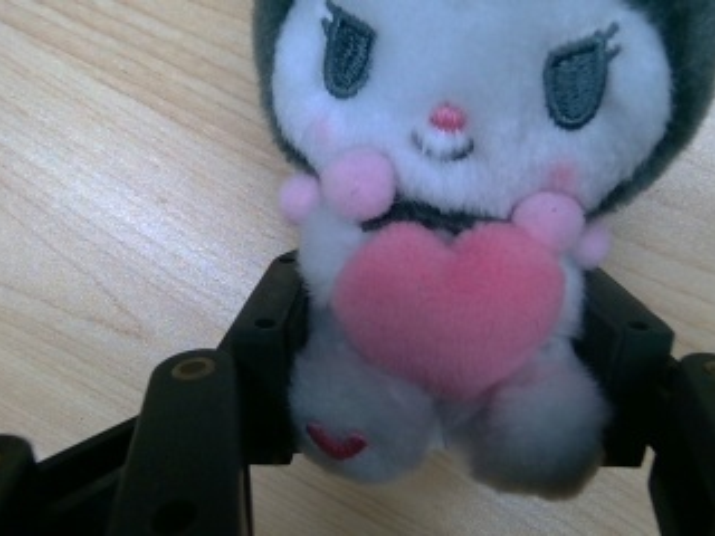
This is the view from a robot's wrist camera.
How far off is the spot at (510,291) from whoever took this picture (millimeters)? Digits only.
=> 67
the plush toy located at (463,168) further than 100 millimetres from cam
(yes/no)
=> no
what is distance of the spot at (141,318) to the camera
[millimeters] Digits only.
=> 122
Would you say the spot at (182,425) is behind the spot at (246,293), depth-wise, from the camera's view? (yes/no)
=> no
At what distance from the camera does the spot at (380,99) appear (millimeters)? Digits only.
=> 67
